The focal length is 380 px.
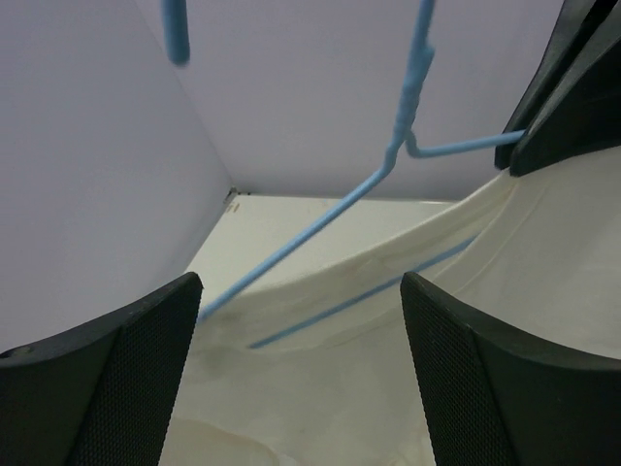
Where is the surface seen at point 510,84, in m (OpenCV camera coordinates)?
(0.307, -0.239, 0.593)

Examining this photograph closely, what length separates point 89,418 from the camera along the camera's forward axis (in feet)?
0.266

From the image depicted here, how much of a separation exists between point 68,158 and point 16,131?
0.080m

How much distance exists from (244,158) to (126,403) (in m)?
0.864

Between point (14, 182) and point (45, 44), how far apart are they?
215 millimetres

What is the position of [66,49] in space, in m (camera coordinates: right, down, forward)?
(-0.398, -0.296, 0.594)

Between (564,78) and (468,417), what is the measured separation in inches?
5.51

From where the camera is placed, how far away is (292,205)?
863mm

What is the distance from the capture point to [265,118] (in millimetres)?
808

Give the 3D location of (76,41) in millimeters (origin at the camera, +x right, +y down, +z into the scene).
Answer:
(-391, -316, 608)

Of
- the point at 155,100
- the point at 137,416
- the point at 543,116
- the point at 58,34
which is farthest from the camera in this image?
the point at 155,100

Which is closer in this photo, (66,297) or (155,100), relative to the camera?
(66,297)

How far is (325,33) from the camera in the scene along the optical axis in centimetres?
63.5

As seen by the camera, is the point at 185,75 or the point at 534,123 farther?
the point at 185,75

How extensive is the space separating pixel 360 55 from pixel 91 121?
0.473 metres

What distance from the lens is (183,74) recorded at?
79.6cm

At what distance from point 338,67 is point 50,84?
46.3 centimetres

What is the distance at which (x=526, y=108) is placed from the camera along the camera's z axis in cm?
15.9

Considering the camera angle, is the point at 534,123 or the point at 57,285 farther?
the point at 57,285

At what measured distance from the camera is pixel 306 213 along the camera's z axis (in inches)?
32.73

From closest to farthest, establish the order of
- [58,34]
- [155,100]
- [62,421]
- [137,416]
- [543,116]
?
[62,421] < [137,416] < [543,116] < [58,34] < [155,100]

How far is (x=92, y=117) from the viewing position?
0.639 m

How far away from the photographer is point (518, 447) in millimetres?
71
